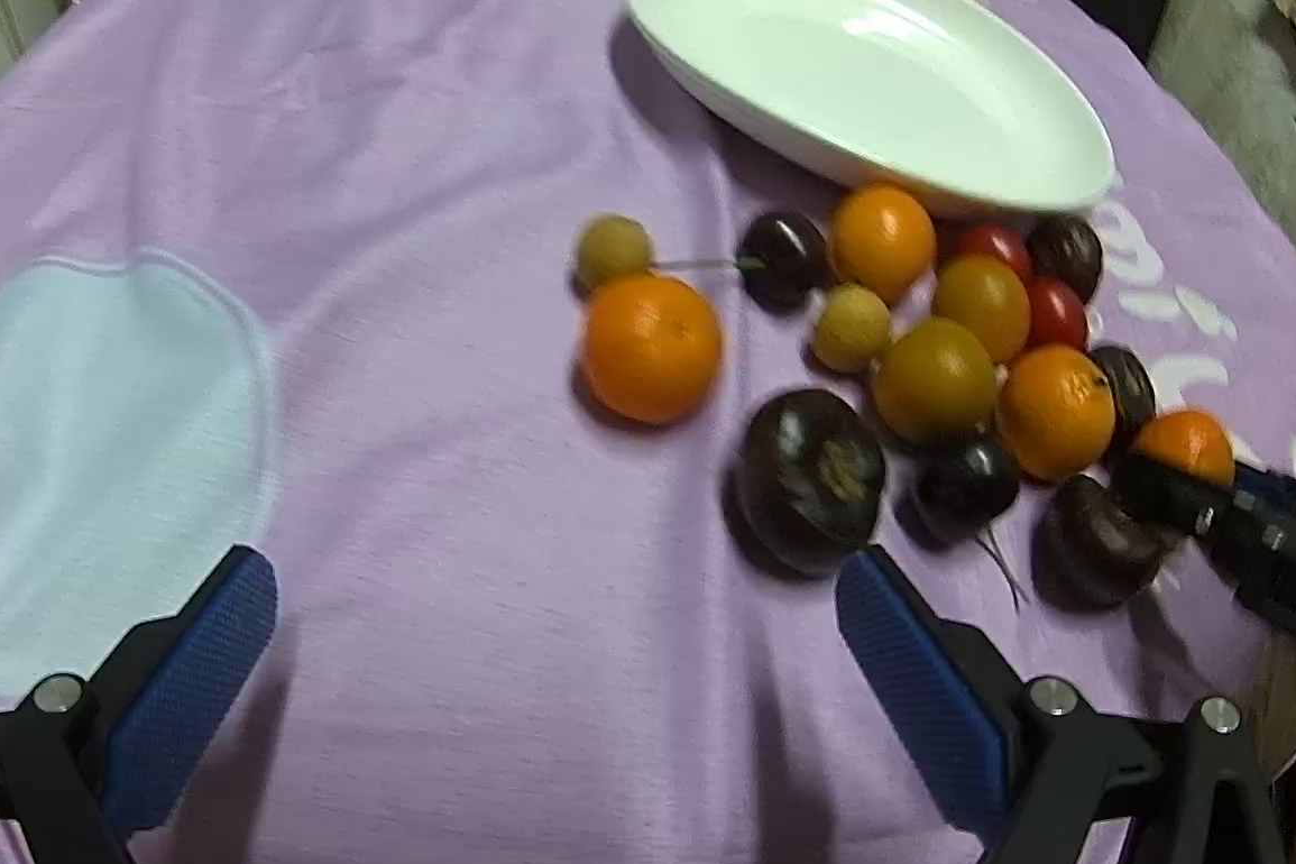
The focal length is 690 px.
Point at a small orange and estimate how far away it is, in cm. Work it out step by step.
Location: (650, 357)
Opposite edges: (637, 421), (665, 276)
Span in the image = sqrt((665 - 637)^2 + (421 - 276)^2) = 148 px
True span ≈ 3.8 cm
Depth = focal length * true span / span in the image = 690 * 3.8 / 148 = 17.7 cm
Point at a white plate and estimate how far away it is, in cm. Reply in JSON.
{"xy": [862, 69], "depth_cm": 30.8}
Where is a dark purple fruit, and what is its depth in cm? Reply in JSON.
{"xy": [811, 458], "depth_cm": 14.7}
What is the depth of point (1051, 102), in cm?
28.8
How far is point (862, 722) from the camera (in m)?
0.13
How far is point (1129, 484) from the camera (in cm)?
14.7
